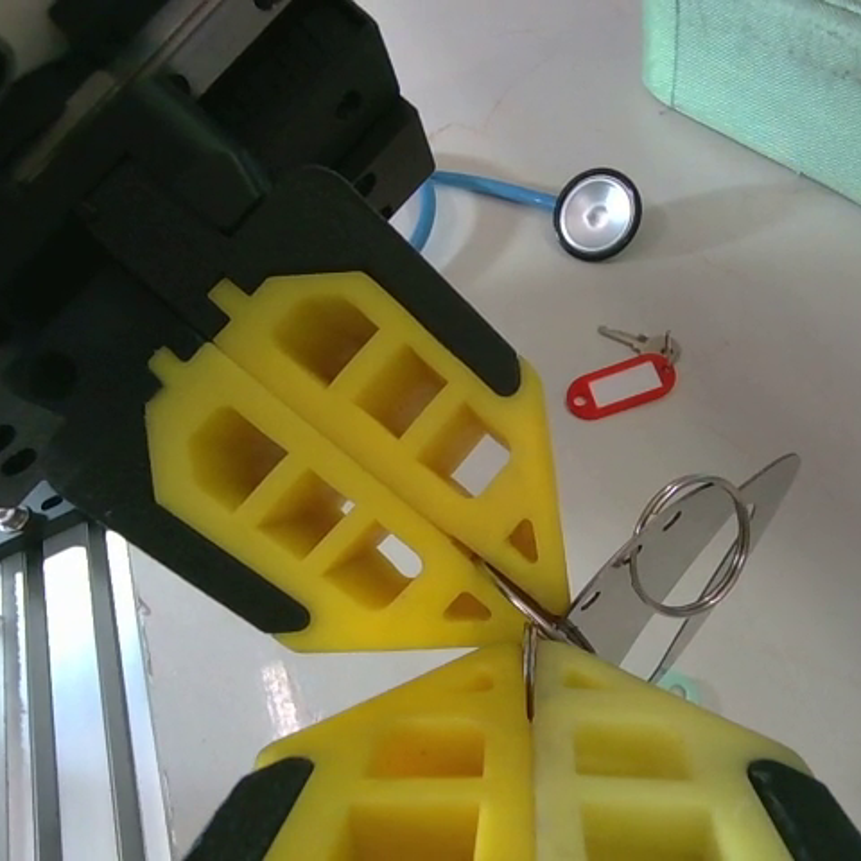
Query: If a hook dragged the blue stethoscope horizontally until it reached the nearer side edge of the picture, would it move right or left? Return JSON.
Result: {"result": "right"}
Query: In normalised coordinates running from -1 at the left edge to +1 at the right edge, is the blue stethoscope's horizontal coordinate positive or negative? Return JSON.
Result: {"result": "positive"}
